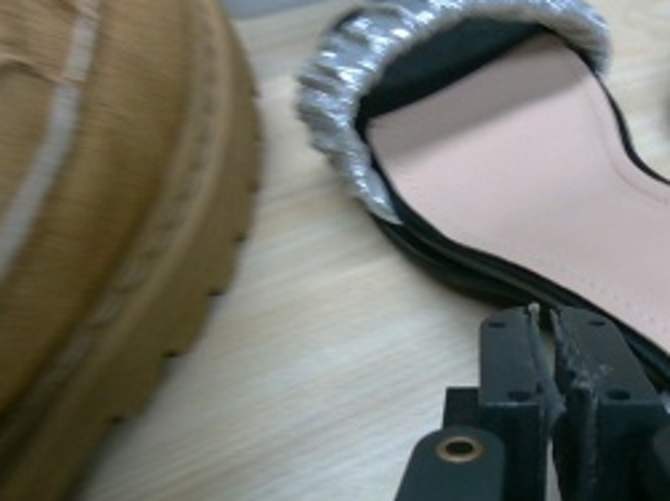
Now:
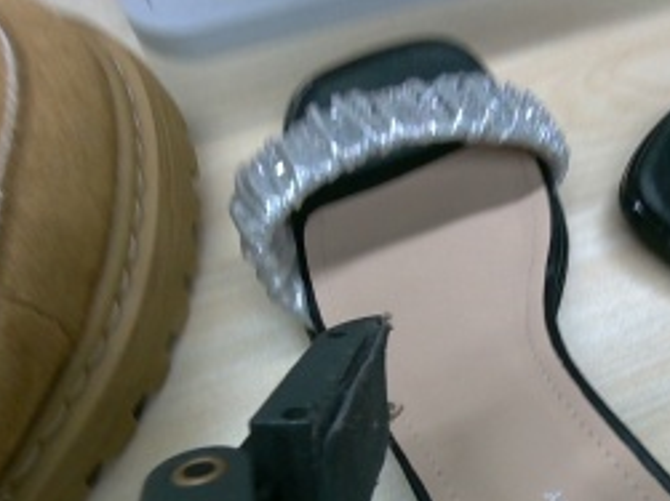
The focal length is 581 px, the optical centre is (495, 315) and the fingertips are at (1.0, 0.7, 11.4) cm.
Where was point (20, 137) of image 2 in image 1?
out of view
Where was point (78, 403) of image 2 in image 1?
[160, 258]
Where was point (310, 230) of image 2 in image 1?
[374, 133]
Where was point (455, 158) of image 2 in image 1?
[500, 62]
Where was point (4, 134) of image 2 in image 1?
out of view
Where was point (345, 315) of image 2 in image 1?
[434, 198]
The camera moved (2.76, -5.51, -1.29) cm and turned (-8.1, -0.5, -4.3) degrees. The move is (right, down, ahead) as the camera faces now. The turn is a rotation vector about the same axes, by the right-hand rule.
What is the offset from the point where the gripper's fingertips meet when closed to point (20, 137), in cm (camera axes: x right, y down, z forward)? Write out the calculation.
Same point in image 1: out of view, so can't triangulate
Depth by eye ≈ 12.6 cm
Right of the camera = (x - centre x) × depth / focal length = (20 - 495) × 12.6 / 581 = -10.3 cm
Down from the camera = (y - centre y) × depth / focal length = (137 - 315) × 12.6 / 581 = -3.9 cm
Offset = (right, down, depth) - fingertips = (-10.3, -3.9, 12.6) - (1.0, 0.7, 11.4) = (-11.3, -4.6, 1.2) cm
Between the fingers? no
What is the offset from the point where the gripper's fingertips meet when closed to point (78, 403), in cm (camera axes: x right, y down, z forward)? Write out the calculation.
Same point in image 1: (160, 258)
Lens distortion: small
Corrected for the turn = (160, 258) rotated by (8.1, 0.5, 4.3) degrees = (166, 148)
Shift in y = 148 - 403 = -255 px
Pixels from centre = 148 - 315 = -167 px
Depth = (focal length × move down - pixels from centre × move ahead) / shift = (581 × (-5.51) - (-167) × (-1.29)) / (-255) = (-3201.31 - 215.43) / (-255) = -3416.74 / (-255) = 13.4 cm
Right of the camera = (x - centre x) × depth / focal length = (78 - 495) × 13.4 / 581 = -9.6 cm
Down from the camera = (y - centre y) × depth / focal length = (403 - 315) × 13.4 / 581 = 2.0 cm
Offset = (right, down, depth) - fingertips = (-9.6, 2.0, 13.4) - (1.0, 0.7, 11.4) = (-10.6, 1.3, 2.0) cm
Between the fingers? no
